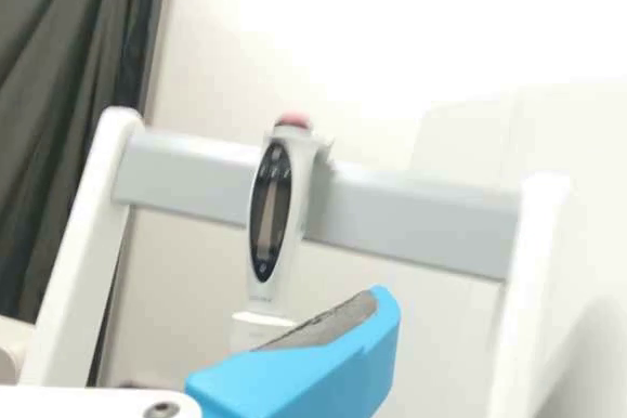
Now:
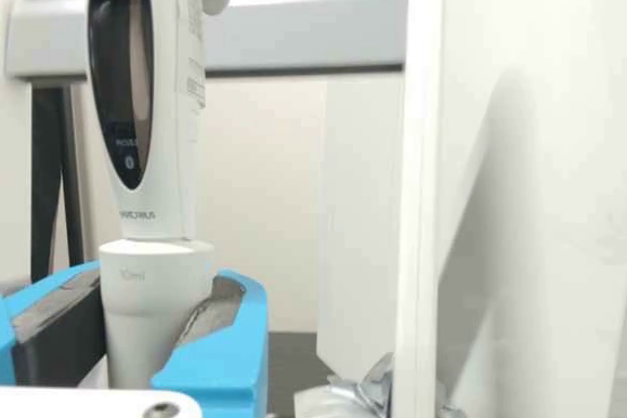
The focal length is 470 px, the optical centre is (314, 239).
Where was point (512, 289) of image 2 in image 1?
out of view
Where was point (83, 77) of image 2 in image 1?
[186, 212]
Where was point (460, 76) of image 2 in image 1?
[553, 267]
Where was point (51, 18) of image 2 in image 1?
[169, 154]
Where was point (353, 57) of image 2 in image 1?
[458, 256]
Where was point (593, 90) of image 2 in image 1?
out of view
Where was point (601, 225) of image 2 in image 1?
out of view
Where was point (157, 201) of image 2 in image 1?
moved
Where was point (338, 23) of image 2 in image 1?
[448, 220]
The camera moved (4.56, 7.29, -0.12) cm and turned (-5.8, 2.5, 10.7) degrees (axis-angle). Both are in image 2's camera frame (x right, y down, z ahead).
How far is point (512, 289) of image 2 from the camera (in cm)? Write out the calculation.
Match in image 1: out of view, so can't triangulate
Estimated depth: about 30.3 cm
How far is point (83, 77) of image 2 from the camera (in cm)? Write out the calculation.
Match in image 1: (186, 212)
Lens distortion: small
With the camera's turn undone = (186, 212) rotated by (5.8, -2.5, -10.7) degrees = (155, 190)
Shift in y = 190 - 77 = 113 px
Pixels from centre = 190 - 239 = -49 px
Depth = (focal length * move down - pixels from centre * move ahead) / shift = (470 * 7.29 - (-49) * (-0.12)) / 113 = (3426.3 - 5.88) / 113 = 3420.42 / 113 = 30.3 cm
